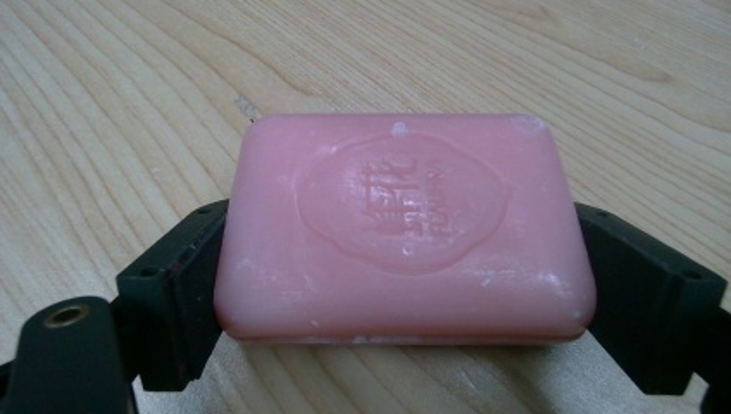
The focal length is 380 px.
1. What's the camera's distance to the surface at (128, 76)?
Along the camera's viewing axis, the surface at (128, 76) is 133 mm out.
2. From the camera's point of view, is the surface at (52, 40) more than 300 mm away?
No
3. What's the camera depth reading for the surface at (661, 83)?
As far as I can tell, the surface at (661, 83) is 131 mm from the camera.
